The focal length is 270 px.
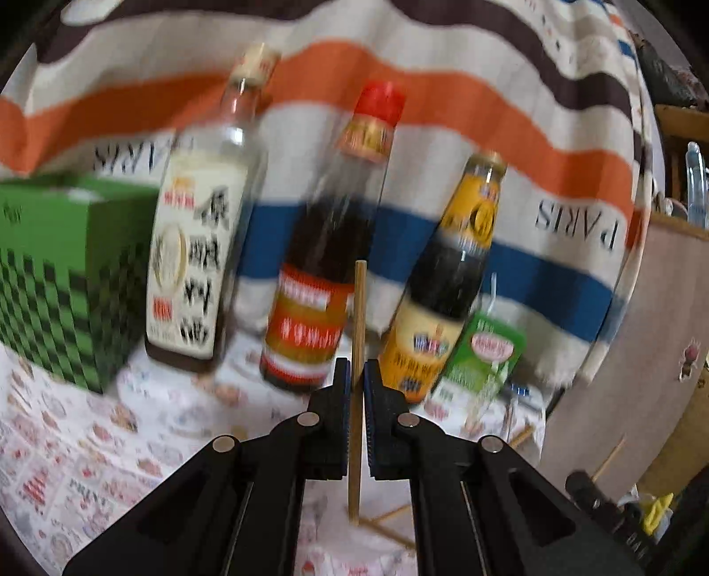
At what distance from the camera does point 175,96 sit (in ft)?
0.530

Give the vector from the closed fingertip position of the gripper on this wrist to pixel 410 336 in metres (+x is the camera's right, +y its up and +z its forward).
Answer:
(0.049, 0.001, 0.091)

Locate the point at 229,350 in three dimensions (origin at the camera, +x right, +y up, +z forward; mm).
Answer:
(-116, -51, 235)

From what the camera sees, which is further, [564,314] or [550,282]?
[550,282]

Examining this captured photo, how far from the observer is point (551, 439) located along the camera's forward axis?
291mm

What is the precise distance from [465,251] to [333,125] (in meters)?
0.141

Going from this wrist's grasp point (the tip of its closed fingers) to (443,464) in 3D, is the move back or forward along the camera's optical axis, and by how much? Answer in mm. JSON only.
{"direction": "back", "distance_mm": 73}

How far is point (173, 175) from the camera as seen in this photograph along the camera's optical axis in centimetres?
13.4

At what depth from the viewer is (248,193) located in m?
0.165

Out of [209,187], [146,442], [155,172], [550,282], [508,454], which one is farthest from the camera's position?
[550,282]

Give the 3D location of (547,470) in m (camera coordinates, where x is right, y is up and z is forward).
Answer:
(0.299, -0.269, 0.272)

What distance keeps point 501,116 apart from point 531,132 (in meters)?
0.052

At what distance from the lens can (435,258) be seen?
0.694 ft

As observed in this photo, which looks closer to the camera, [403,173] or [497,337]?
[403,173]

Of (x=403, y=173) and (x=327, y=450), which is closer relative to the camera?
(x=327, y=450)

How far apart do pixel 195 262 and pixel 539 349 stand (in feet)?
1.073

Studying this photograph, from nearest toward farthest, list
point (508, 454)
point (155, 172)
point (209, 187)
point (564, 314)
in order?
point (508, 454), point (209, 187), point (155, 172), point (564, 314)

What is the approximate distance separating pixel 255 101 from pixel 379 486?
334 millimetres

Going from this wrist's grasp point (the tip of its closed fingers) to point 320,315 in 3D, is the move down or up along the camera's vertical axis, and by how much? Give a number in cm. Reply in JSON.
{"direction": "up", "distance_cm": 2.1}

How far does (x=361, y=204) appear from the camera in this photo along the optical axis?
7.37 inches

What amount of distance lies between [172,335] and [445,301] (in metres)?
0.214

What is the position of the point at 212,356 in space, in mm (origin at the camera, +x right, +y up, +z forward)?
(-109, -47, 188)

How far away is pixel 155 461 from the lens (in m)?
0.173

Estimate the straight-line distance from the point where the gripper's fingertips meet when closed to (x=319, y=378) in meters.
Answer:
0.100

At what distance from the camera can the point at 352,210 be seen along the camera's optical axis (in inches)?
7.32

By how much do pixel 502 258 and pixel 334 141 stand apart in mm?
211

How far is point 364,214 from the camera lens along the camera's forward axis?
0.191 metres
